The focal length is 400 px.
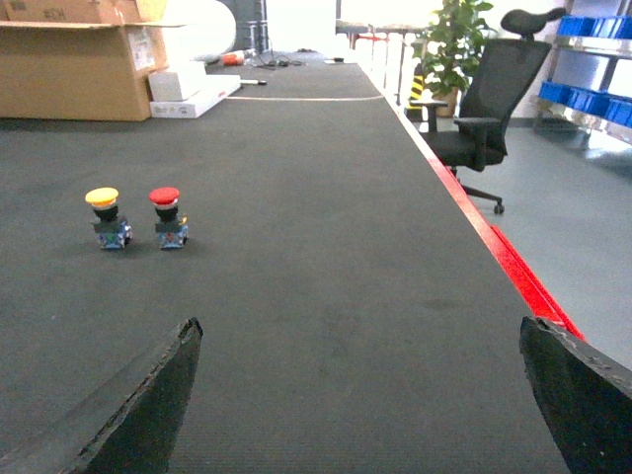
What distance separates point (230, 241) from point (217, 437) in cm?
30.3

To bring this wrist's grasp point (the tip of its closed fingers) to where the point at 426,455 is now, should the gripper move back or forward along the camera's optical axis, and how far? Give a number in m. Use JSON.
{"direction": "forward", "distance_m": 0.201}

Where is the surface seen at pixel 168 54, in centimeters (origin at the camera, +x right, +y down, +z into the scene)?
(-49.6, -61.5, 126.6)

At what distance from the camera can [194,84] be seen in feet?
4.04

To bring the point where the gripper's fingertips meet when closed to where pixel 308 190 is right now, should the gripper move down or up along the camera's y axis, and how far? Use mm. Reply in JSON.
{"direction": "up", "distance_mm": 128}

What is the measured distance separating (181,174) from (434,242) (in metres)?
0.52

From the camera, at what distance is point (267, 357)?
37.9 centimetres

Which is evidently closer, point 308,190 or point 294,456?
point 294,456

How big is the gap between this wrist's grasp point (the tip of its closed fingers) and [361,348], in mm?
303

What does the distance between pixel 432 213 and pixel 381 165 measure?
0.780 feet

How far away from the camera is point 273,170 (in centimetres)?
82.7

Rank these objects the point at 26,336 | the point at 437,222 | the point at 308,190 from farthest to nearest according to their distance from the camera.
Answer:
the point at 308,190, the point at 437,222, the point at 26,336

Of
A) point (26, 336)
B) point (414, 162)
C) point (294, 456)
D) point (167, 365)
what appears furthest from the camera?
point (414, 162)

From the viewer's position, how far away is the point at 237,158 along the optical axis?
2.897 ft

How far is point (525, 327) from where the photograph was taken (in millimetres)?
105

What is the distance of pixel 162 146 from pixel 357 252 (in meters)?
0.64

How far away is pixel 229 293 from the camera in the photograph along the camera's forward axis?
46.3 centimetres

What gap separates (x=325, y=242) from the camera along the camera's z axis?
57.2 cm

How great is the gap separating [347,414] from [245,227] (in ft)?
1.14

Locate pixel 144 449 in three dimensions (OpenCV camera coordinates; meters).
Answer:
(-0.034, 0.039, 0.075)

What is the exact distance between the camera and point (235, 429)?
31.9 cm

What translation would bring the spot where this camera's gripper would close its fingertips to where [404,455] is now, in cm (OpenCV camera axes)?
(5.3, 13.8, 20.2)

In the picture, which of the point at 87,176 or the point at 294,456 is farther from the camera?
the point at 87,176

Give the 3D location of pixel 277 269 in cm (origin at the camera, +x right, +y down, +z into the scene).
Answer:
(-5.7, 2.9, 50.8)

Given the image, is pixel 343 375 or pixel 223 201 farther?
pixel 223 201

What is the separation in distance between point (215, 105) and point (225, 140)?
405mm

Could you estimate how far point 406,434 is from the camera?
316mm
